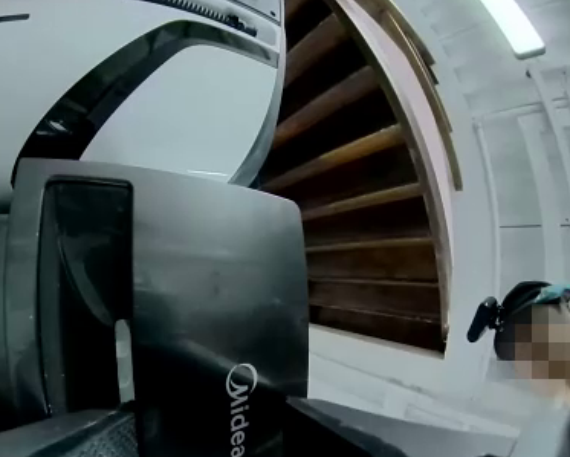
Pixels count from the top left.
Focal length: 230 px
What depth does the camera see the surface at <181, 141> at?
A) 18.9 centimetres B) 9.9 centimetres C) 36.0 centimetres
C
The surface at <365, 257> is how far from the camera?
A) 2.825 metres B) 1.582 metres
B
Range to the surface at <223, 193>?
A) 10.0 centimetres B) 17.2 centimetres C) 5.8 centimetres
A
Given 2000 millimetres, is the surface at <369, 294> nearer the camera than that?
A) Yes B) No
A
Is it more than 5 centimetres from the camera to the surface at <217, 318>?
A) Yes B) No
A
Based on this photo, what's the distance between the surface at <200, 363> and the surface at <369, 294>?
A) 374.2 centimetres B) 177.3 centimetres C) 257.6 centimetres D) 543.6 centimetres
B
